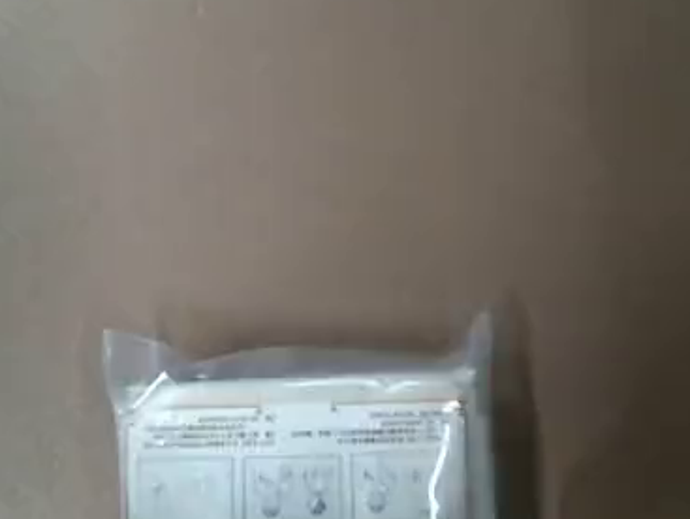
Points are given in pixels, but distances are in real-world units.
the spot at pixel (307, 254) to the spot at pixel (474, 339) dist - 4.1 cm.
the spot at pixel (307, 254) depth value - 16.1 cm.
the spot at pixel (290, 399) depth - 14.2 cm.
